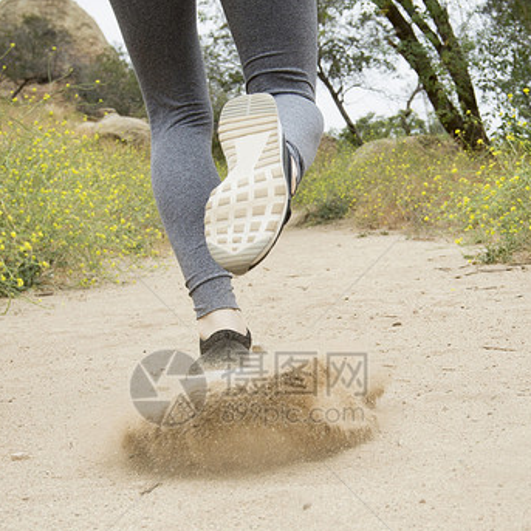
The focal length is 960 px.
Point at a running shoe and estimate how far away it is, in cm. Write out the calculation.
Location: (250, 184)
Edges: (239, 274), (259, 95)
Span in the image = √((259 - 239)² + (274 - 95)²) = 180 px
Physical span ≈ 25.0 cm
Depth = focal length · physical span / span in the image = 960 · 25.0 / 180 = 133.3 cm
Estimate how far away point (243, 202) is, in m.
1.329
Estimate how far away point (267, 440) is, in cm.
136.0
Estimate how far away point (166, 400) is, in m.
1.360
